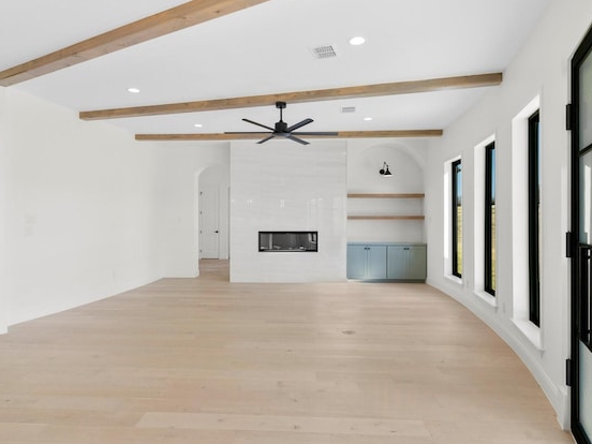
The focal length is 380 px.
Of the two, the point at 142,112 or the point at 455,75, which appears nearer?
the point at 455,75

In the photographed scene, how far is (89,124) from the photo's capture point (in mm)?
5532

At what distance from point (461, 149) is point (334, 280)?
3.31 metres

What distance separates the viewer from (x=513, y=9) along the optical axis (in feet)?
8.88

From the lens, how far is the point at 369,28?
292 centimetres

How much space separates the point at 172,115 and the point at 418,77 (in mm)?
3406

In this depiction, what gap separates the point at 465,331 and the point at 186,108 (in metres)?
4.26

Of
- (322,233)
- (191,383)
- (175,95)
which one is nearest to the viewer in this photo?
(191,383)

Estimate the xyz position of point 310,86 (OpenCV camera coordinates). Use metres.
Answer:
(0.16, -1.51, 4.26)

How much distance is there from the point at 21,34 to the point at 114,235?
12.0 ft

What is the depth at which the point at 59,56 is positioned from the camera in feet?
10.6

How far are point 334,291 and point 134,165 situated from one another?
13.6 feet

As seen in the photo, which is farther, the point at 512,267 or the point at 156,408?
the point at 512,267

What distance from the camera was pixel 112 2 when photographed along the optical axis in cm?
251

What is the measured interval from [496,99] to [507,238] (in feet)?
4.88

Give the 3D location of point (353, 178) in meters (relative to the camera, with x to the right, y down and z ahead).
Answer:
(1.18, -0.90, 8.00)

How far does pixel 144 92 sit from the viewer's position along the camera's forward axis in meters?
4.44

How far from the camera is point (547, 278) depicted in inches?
106

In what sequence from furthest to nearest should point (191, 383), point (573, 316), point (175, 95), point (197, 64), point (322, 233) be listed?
point (322, 233) > point (175, 95) > point (197, 64) > point (191, 383) > point (573, 316)

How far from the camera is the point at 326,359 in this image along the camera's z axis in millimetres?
3352

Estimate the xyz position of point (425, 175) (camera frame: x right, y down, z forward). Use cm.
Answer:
(251, -91, 761)

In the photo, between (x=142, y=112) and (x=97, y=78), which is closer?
(x=97, y=78)

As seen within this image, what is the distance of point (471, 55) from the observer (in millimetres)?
3479
